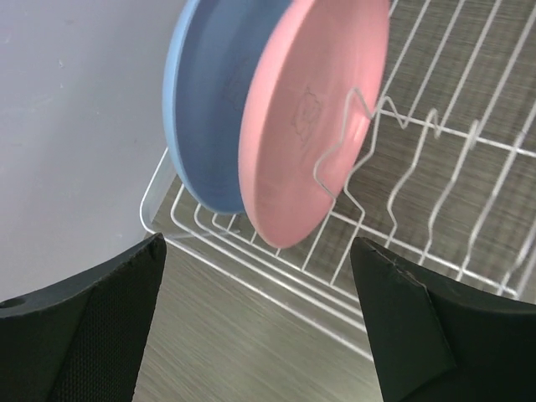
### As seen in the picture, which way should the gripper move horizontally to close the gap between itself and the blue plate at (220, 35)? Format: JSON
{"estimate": "left"}

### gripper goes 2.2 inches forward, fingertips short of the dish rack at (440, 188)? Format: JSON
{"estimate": true}

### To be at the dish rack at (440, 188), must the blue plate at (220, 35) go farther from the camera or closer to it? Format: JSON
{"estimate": "farther"}

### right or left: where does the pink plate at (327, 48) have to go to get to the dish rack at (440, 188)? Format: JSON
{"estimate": "right"}

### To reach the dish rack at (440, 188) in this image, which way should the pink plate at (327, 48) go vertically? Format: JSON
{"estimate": "down"}

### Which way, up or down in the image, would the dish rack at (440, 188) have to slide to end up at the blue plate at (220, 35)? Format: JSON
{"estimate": "up"}

